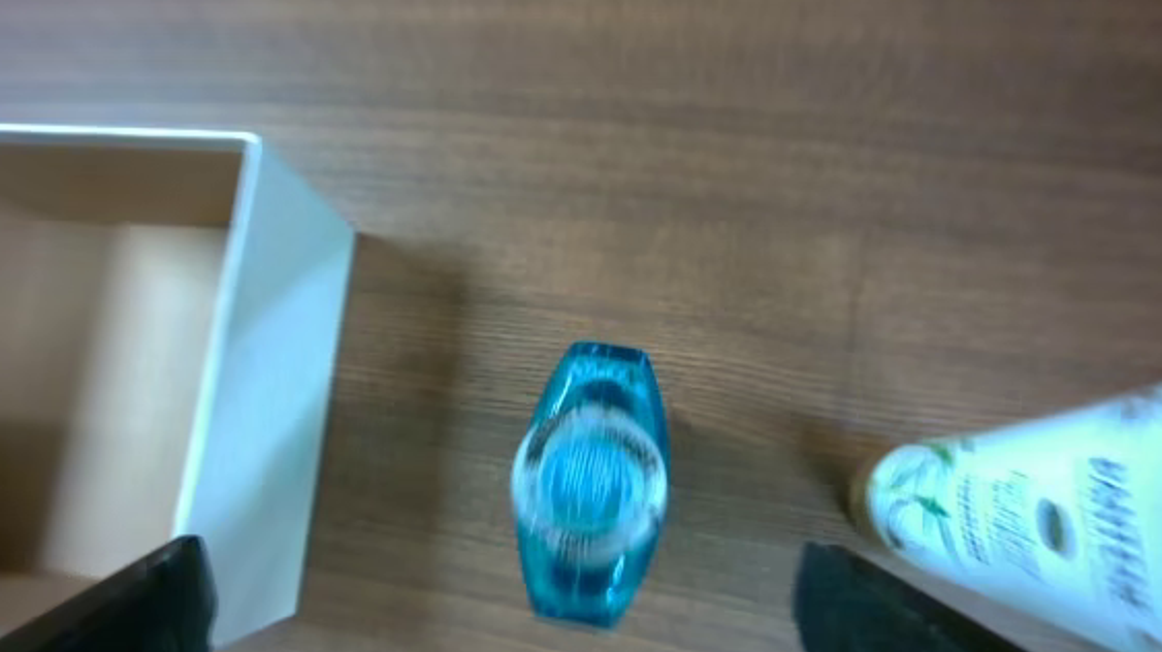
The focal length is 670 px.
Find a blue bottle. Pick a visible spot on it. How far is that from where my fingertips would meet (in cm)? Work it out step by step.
Where the fingertips would meet: pixel (517, 572), depth ≈ 9.5 cm
Blue bottle: pixel (593, 452), depth ≈ 13.3 cm
Forward = object depth - fingertip depth = 13.3 - 9.5 = 3.8 cm
Right of the fingertips ≈ 1.5 cm
Down from the fingertips ≈ -1.0 cm
Distance = √(forward² + right² + down²) = √(3.8² + 1.5² + (-1.0)²) = 4.2 cm
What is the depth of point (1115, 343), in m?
0.286
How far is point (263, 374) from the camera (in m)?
0.256
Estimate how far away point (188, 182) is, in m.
0.288
